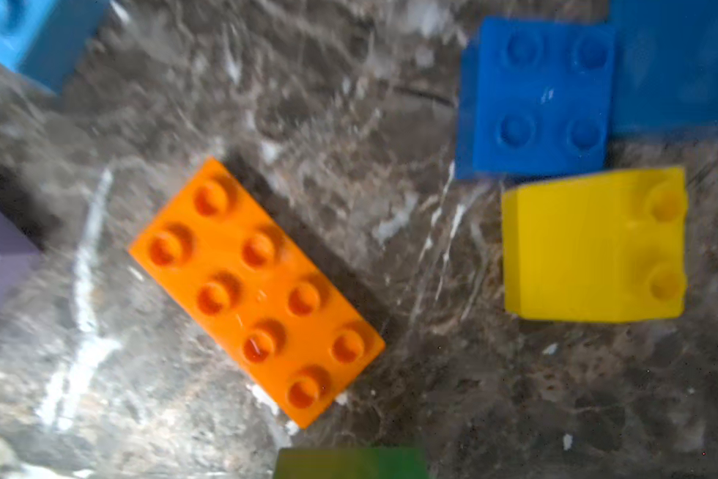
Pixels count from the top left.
If you measured the orange oblong studded brick with a tape, what would you get along its longest side? Tell me briefly.
It's 6.4 centimeters long.
How wide do my fingers need to spread to hold the orange oblong studded brick? Tell me briefly.
roughly 3.1 centimeters
